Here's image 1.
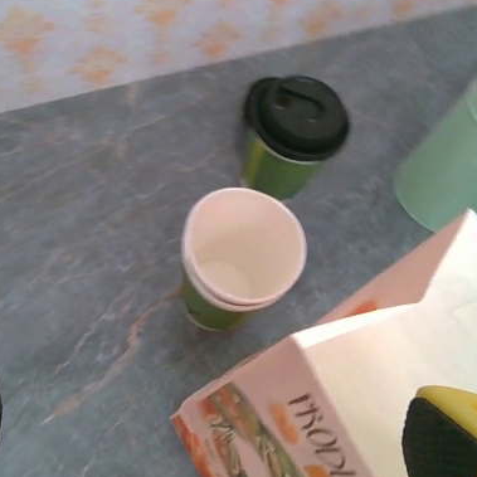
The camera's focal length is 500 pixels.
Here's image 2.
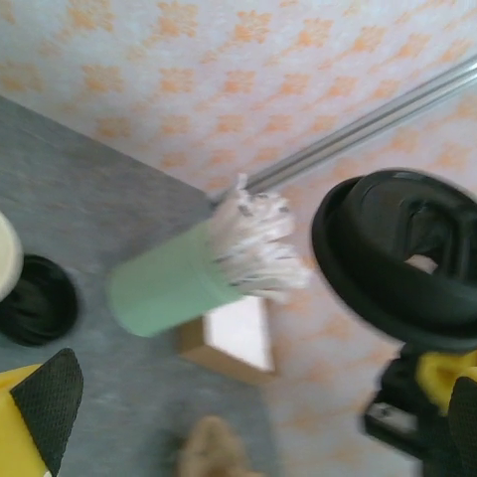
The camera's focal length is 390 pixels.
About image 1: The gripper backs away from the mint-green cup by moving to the left.
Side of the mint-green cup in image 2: left.
